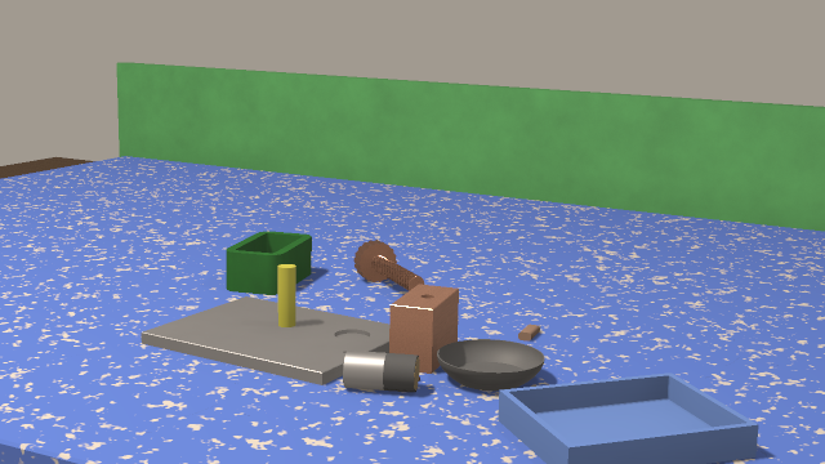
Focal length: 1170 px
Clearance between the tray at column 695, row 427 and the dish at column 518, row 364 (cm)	4
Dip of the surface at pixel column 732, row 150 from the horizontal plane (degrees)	90
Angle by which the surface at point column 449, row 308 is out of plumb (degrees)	0
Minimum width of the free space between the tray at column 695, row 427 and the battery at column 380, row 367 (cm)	7
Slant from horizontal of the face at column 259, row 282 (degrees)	90
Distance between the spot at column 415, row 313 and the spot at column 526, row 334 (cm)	13
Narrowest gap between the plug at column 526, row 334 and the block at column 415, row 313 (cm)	6
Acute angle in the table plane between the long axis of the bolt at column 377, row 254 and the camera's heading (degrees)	25
